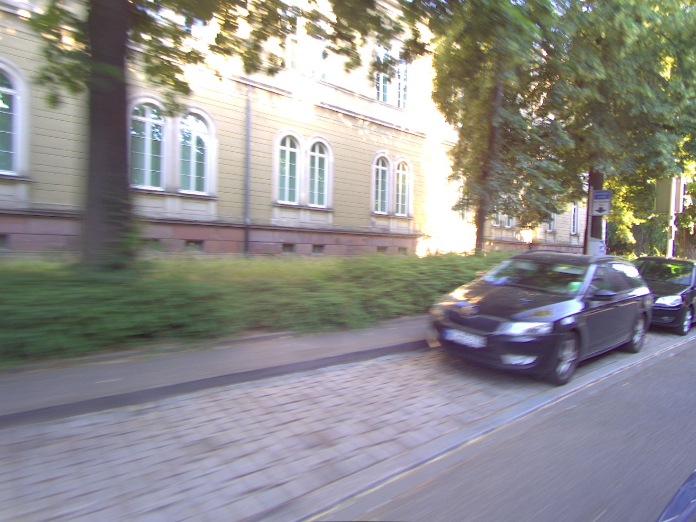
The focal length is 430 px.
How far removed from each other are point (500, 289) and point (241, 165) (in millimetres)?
15810

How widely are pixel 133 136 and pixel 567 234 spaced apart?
1610 inches

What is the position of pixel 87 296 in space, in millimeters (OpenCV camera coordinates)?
(-2684, 352, 4543)

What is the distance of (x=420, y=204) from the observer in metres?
26.9

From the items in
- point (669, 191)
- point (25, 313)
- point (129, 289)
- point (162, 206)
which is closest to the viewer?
point (25, 313)

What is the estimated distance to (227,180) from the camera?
18793 millimetres

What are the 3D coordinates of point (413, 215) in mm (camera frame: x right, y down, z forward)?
(4009, -2693, 26376)

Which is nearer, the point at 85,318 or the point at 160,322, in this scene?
the point at 85,318

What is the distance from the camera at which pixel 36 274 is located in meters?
4.89

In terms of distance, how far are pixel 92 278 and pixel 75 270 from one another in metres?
0.18

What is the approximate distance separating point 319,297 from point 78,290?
2.99m

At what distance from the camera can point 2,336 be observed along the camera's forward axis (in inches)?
159

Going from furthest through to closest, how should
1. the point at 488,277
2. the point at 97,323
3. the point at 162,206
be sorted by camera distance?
the point at 162,206 → the point at 488,277 → the point at 97,323

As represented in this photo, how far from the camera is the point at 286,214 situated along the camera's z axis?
2070 centimetres

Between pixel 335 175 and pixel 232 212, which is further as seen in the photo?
pixel 335 175

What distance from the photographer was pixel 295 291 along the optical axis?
6.71 meters

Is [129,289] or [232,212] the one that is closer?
[129,289]

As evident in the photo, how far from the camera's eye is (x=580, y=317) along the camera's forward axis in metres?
4.93

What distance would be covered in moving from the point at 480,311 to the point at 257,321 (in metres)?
2.99

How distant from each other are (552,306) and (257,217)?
16.4 m

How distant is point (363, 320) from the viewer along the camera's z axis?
22.1 feet

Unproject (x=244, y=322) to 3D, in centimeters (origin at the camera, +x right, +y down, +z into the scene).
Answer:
(-144, 83, 612)

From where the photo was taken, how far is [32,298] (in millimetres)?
5013
